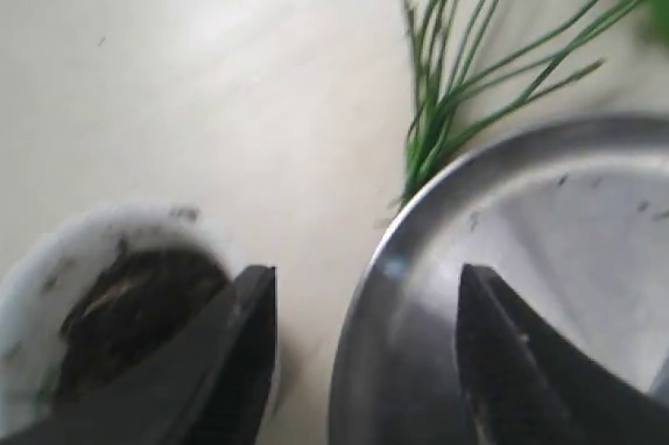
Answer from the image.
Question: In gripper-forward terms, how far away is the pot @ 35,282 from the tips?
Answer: around 0.099m

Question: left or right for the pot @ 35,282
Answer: left

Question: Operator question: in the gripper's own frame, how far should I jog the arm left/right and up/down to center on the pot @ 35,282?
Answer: 0.133m to the left and 0.058m down

